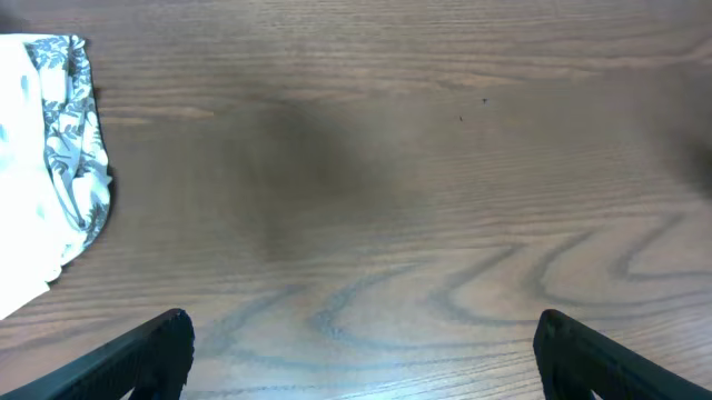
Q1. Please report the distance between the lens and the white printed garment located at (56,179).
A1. ~281 mm

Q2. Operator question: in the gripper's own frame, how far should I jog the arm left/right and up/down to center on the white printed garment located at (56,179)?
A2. Left 238 mm, then down 36 mm

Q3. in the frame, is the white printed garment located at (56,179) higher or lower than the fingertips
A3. Higher

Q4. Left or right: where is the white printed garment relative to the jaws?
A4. Left

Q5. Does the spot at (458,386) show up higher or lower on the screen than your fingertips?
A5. Lower

